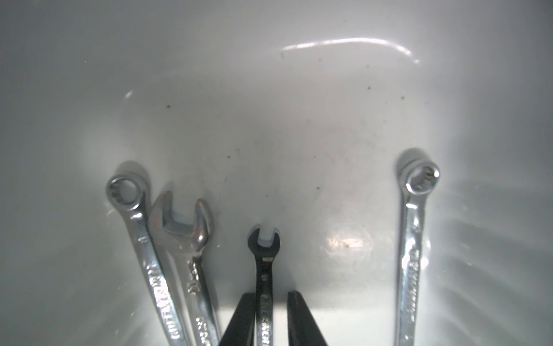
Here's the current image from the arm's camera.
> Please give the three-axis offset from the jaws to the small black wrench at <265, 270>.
left by 0.2 cm, up by 1.7 cm, back by 0.1 cm
